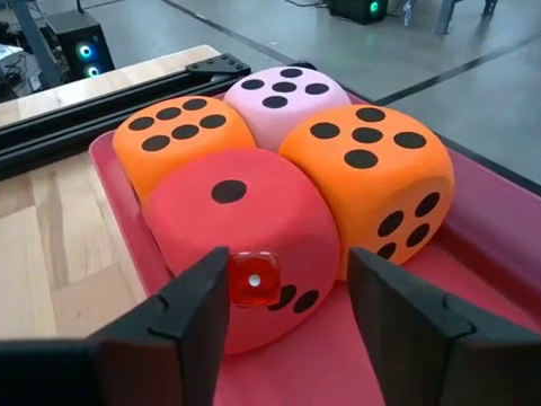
> Now find how far the point at (463,252) is from the point at (361,139). In centimeters, please.
roughly 10.2cm
> Do you think the flat red tray at (510,244) or the tiny red die at (251,280) is closer to the camera?
the tiny red die
> Which is farther from the spot the photo was taken from, the point at (361,139) or the point at (445,58)?
the point at (445,58)
> Along the viewing direction, how far away is the point at (463,252) in centimeters?
roughly 23.3cm
> farther from camera: the point at (37,308) or the point at (60,28)?
the point at (60,28)
> What's the distance from my viewpoint to the point at (299,19) in centimeters?
roughly 323.6cm
> what is distance of the point at (358,147) to the camera
In centimeters, please.
roughly 19.7cm
